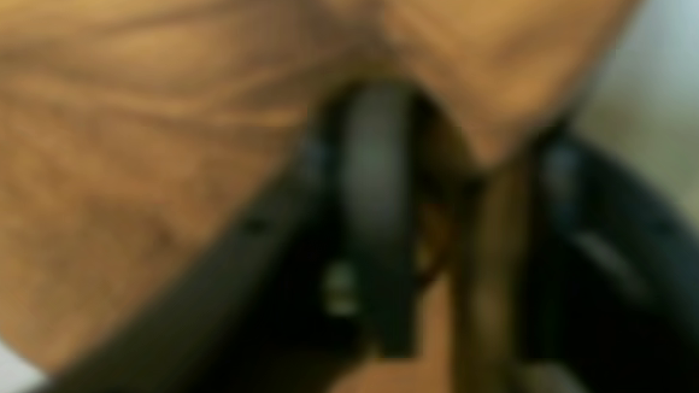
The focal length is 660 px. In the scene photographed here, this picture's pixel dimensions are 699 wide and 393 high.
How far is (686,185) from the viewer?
10.7 cm

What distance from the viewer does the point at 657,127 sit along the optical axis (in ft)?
0.351

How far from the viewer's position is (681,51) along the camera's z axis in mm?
101

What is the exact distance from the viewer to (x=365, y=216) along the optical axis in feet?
0.304

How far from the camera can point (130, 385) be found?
2.51 inches
